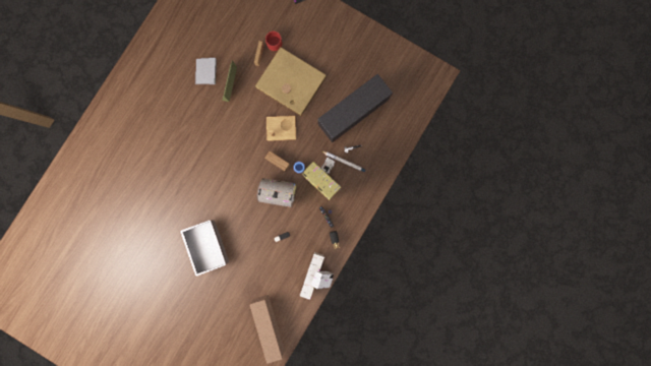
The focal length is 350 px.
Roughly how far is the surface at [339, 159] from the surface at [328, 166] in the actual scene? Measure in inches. 3 inches.
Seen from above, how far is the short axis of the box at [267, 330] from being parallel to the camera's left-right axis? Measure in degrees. 17°.
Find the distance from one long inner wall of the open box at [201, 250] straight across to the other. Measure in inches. 4 inches.
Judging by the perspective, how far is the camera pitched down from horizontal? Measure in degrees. 87°.
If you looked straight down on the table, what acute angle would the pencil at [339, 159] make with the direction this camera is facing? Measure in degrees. 65°.
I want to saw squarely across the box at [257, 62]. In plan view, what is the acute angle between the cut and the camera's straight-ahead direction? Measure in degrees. 78°.
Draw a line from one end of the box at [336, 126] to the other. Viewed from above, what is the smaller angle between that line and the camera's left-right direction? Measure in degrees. 37°.
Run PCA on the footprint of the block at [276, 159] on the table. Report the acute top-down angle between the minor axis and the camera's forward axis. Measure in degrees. 33°.
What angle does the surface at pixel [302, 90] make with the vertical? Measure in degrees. 90°.
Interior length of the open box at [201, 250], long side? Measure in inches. 5 inches.
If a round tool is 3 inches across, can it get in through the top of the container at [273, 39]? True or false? False.
